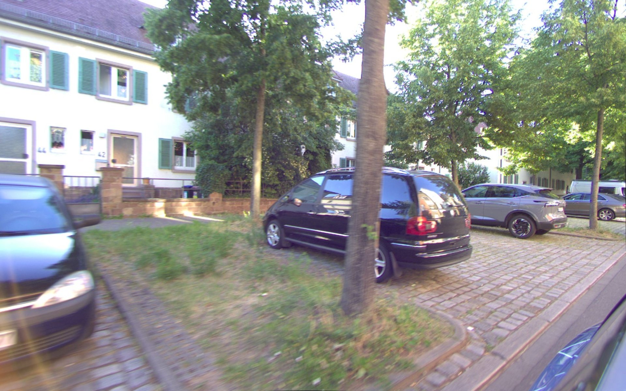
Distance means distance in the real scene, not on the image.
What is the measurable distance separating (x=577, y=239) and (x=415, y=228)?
26.9 ft

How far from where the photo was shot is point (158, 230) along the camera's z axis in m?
7.85

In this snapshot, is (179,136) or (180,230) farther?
(179,136)

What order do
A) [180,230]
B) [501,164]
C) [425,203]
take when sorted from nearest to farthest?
[425,203] < [180,230] < [501,164]

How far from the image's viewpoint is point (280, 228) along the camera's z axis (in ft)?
23.0

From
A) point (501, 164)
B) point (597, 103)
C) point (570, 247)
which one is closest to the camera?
point (570, 247)

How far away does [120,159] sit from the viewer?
13.8 metres

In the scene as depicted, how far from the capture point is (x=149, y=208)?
35.1 ft

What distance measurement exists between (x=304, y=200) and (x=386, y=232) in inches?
79.3

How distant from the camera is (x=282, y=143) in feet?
42.2

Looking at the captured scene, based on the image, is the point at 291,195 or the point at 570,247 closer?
the point at 291,195

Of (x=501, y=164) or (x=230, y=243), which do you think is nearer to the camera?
(x=230, y=243)

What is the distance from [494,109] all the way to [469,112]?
3.16 feet

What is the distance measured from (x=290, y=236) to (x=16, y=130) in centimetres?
1156

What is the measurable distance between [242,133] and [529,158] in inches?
927

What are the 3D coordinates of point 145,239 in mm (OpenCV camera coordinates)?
(-3251, 927, 6450)

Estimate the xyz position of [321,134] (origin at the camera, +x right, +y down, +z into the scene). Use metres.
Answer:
(0.54, -2.38, 13.99)

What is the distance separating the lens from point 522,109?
481 inches

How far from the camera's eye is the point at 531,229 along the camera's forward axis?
9597 millimetres

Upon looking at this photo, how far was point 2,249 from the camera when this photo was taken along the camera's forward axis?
248 cm

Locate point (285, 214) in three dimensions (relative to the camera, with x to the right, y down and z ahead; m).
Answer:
(-0.49, 0.46, 6.84)

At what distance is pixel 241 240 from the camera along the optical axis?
7267mm

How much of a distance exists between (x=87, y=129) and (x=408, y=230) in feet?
44.8
